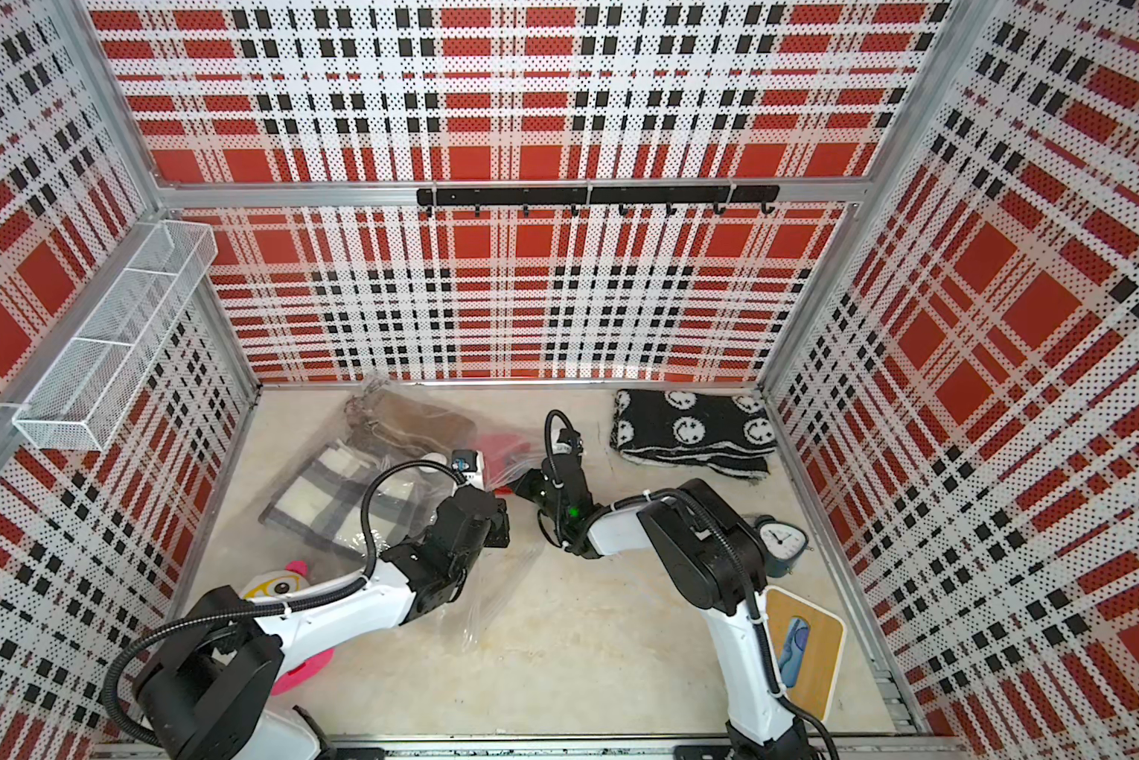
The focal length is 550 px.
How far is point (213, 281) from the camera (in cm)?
105.7
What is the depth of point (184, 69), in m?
0.784
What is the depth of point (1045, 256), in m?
0.652
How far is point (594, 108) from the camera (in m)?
0.830
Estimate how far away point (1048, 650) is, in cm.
65.5
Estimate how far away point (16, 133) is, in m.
0.662
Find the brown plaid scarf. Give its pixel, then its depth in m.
(377, 416), 1.098 m
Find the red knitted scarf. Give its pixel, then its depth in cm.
(494, 450), 90.4 cm
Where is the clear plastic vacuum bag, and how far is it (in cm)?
(396, 455), 105.4 cm
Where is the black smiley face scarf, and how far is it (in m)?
(734, 433), 1.077 m
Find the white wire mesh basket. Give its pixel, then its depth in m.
(74, 407), 0.691 m
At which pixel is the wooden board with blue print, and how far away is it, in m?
(805, 641), 0.818 m
